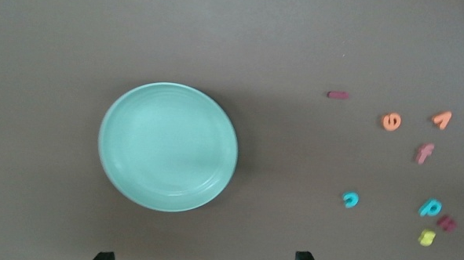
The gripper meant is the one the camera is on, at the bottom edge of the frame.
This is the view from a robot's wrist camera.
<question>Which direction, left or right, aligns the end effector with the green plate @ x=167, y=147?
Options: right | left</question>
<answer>left</answer>
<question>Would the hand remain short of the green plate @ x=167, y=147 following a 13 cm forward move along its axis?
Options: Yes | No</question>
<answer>Yes</answer>
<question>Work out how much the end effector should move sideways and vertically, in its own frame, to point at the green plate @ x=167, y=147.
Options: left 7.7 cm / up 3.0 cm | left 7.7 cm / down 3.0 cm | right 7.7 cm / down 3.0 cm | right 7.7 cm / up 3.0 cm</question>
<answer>left 7.7 cm / up 3.0 cm</answer>
